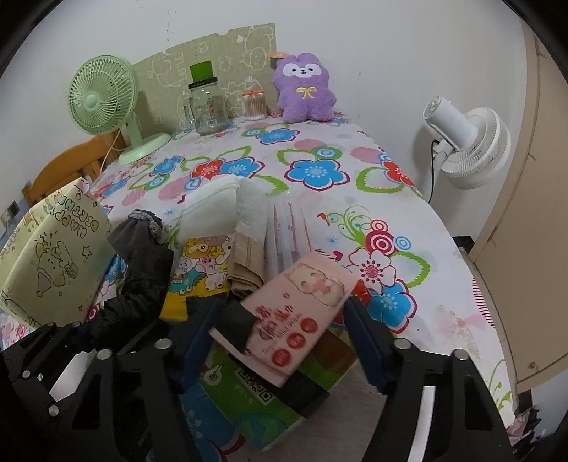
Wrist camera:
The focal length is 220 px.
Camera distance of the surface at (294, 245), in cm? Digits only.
18.0

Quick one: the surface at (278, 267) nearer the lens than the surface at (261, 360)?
No

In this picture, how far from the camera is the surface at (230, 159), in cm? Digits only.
32.4

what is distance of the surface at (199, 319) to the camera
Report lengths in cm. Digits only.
8.8

